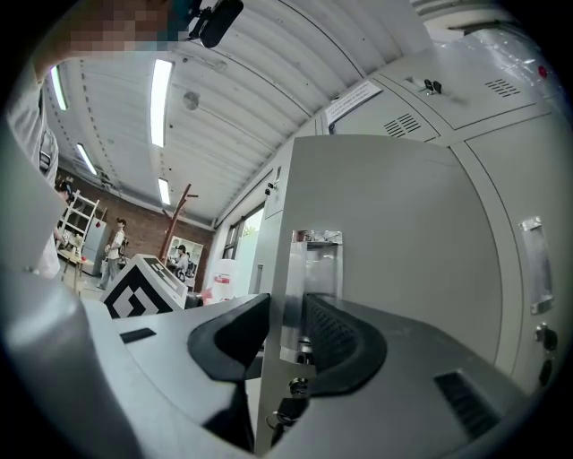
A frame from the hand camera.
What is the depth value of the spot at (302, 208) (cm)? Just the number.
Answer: 12.8
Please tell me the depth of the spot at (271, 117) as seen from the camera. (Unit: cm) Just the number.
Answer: 137.9
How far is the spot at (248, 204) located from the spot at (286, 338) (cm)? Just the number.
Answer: 291.4
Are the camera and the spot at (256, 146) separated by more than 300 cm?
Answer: No
